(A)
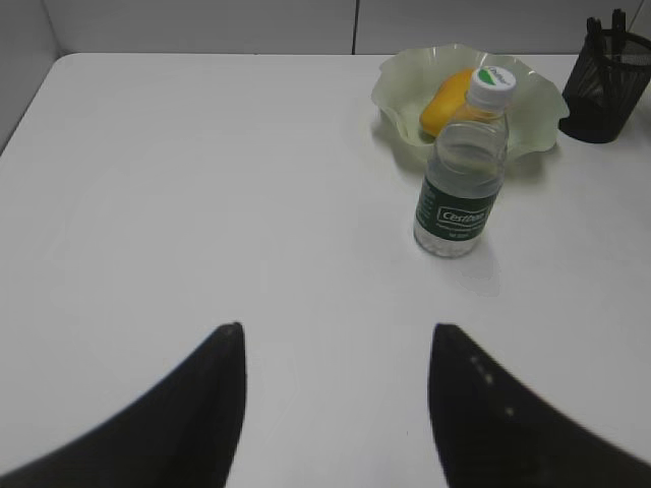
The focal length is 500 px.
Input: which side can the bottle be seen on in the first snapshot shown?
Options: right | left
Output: right
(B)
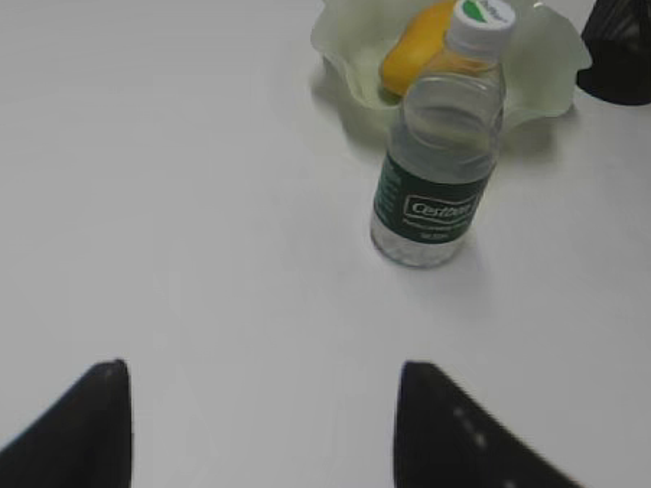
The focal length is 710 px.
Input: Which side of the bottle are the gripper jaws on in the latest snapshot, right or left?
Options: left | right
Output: left
